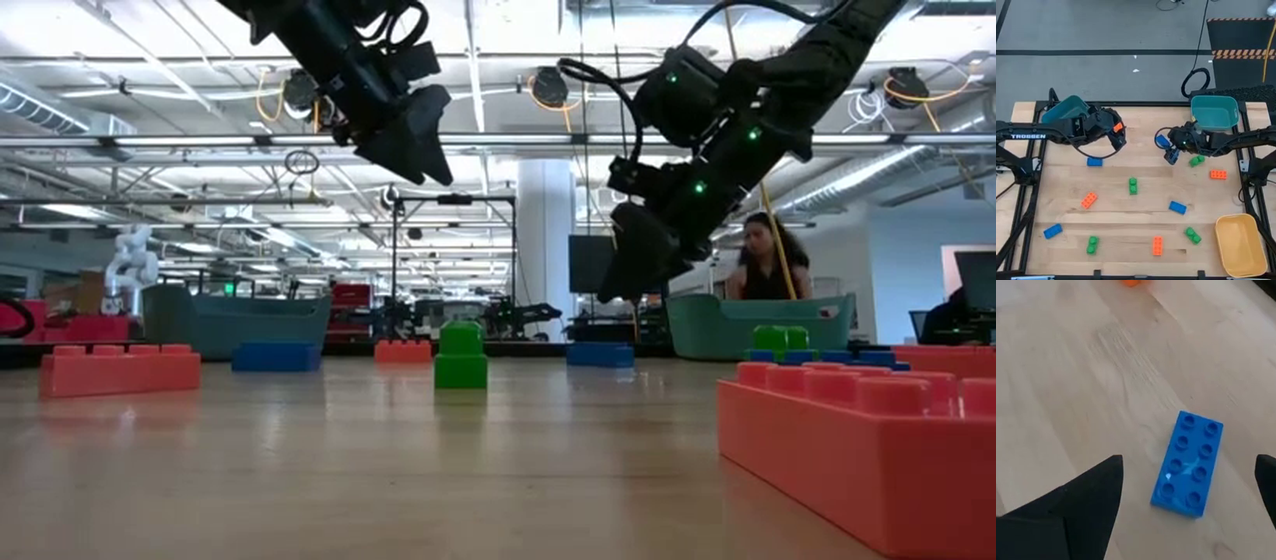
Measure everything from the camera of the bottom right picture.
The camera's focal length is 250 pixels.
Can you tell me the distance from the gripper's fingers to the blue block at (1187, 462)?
4.9 centimeters.
